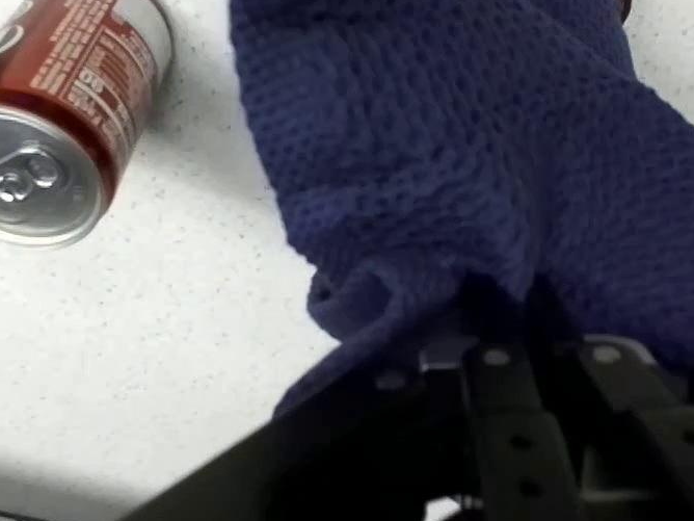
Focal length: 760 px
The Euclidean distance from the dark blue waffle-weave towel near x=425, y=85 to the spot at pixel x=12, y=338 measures 37.1 cm.
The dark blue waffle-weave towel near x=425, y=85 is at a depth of 13.9 cm.
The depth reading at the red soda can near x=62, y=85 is 22.8 cm.
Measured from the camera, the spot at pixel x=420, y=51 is 14.1 cm away.
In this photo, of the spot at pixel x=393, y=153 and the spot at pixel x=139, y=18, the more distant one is the spot at pixel x=139, y=18.
